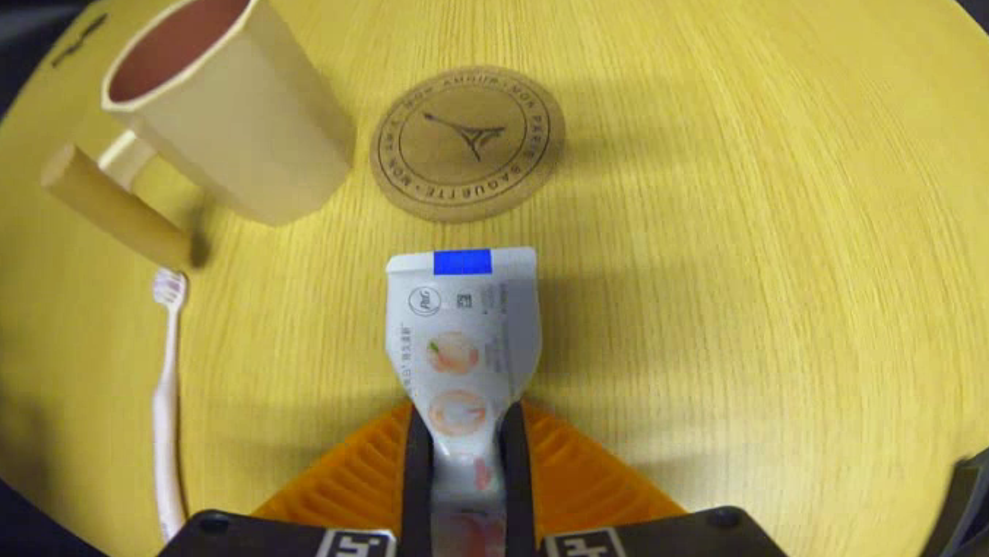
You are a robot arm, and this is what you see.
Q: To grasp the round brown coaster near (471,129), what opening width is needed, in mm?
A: My estimate is 96 mm.
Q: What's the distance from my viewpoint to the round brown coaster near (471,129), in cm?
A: The round brown coaster near (471,129) sits about 22.6 cm away.
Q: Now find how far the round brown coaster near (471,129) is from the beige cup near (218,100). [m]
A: They're about 0.120 m apart.
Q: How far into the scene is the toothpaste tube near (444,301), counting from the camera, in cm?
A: I'd say 12.9 cm.
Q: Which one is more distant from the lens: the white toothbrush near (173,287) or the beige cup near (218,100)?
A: It would be the white toothbrush.
